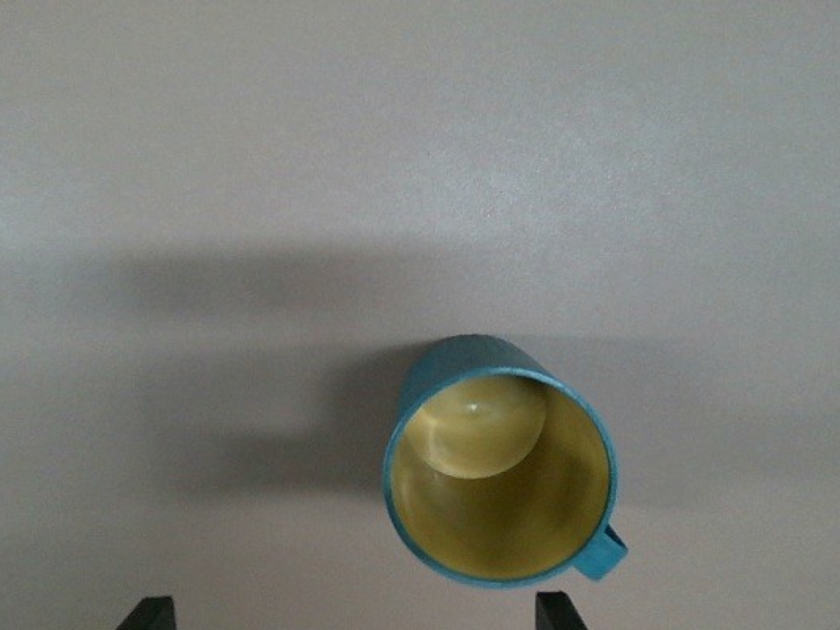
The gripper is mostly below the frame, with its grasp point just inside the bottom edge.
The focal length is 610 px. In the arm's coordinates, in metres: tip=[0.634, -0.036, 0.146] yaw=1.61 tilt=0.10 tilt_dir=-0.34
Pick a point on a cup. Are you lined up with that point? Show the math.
Cup: at (498, 457)
Where the gripper would land: (385, 434)
Offset right in the picture ≈ 0.058 m
Offset up in the picture ≈ -0.011 m
Picture right, in the arm's axes = (cos(yaw), sin(yaw)) = (cos(1.61), sin(1.61)) = (-0.039, 0.999)
Picture up, in the arm's axes = (-sin(yaw), cos(yaw)) = (-0.999, -0.039)
Move = offset right * picture right + offset up * picture up = 0.058 * (-0.039, 0.999) + (-0.011) * (-0.999, -0.039) = (0.009, 0.058) m
Target = tip + move = (0.634, -0.036) + (0.009, 0.058) = (0.643, 0.022) m
Distance to move = sqrt(0.009^2 + 0.058^2) = 0.059 m
Lined up (within 0.02 m)? 0.059 >= 0.02, so no
